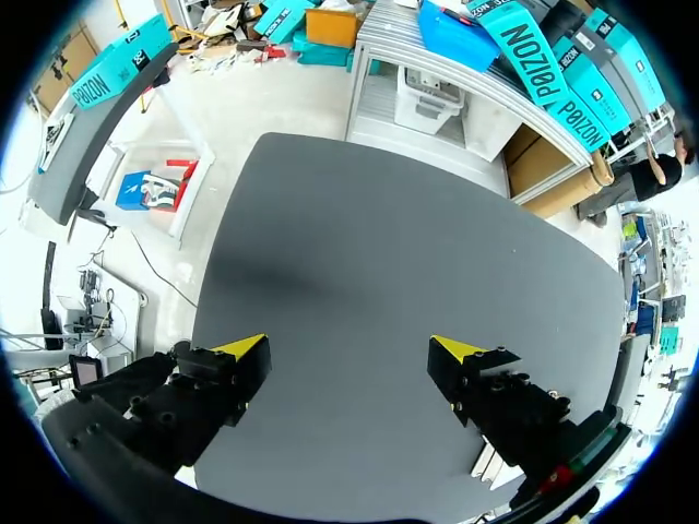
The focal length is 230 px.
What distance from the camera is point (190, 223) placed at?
40.99 inches

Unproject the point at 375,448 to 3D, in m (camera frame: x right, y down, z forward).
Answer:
(0.033, 0.243, 0.223)

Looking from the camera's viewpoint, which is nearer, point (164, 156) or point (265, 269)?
point (265, 269)

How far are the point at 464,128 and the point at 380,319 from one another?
1320 millimetres

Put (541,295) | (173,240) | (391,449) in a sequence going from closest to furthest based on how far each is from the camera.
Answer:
(391,449) → (541,295) → (173,240)

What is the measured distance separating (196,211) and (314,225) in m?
1.146

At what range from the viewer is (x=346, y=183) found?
28.1 centimetres

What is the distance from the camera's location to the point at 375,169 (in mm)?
290

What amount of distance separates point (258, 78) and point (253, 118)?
477 millimetres

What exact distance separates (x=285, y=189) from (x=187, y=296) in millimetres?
1090

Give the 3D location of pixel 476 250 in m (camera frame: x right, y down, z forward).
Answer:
(0.177, -0.012, 0.287)

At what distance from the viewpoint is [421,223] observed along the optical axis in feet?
0.930

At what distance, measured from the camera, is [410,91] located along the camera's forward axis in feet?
2.602

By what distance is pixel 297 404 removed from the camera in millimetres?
226

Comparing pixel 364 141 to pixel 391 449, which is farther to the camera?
pixel 364 141

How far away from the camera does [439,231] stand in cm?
28.4

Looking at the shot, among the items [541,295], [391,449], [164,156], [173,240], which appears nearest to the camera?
[391,449]

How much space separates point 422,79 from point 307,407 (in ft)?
4.106

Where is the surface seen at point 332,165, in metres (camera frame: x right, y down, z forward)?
(-0.022, -0.123, 0.284)

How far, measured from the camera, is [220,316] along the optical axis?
0.767ft

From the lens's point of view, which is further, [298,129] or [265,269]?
[298,129]

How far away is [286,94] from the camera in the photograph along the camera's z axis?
1.211 metres

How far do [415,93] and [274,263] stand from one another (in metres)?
0.987
